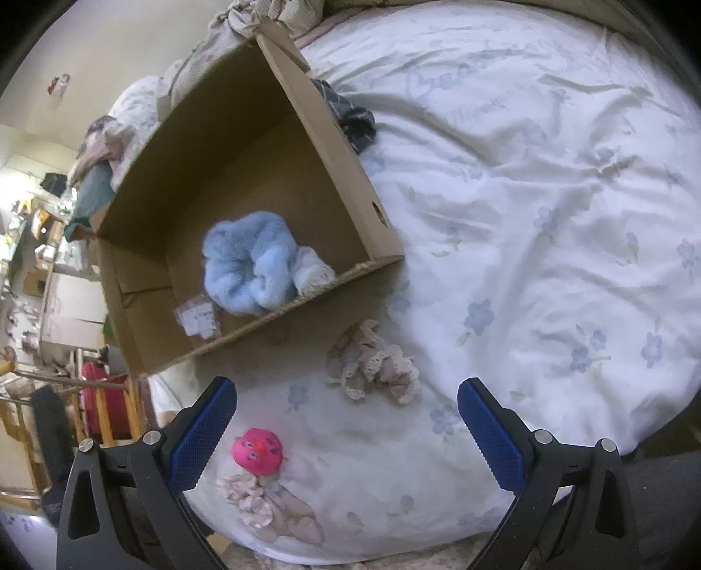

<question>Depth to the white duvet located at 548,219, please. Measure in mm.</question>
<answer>135 mm</answer>
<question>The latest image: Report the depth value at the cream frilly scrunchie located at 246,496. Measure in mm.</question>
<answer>204 mm</answer>
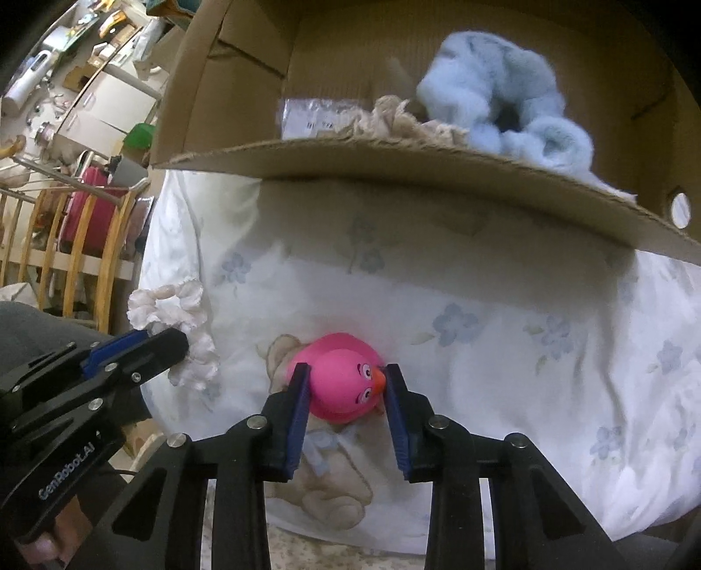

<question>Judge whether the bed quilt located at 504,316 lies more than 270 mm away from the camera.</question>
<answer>no</answer>
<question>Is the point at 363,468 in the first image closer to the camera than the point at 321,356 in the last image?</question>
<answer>no</answer>
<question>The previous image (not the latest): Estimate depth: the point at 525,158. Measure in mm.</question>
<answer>150 mm</answer>
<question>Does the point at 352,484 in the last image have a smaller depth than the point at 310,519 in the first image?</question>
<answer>yes</answer>
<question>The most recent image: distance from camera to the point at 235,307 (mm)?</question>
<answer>178 mm</answer>
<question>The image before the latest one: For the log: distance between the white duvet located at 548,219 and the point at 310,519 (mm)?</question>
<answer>305 mm</answer>
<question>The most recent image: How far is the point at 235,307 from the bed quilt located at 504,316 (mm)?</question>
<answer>169 mm</answer>
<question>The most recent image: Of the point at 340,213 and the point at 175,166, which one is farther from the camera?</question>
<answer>the point at 340,213</answer>
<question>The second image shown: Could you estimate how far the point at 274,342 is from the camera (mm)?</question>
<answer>164 mm</answer>
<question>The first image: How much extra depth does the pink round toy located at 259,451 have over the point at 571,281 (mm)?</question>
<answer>61 mm</answer>
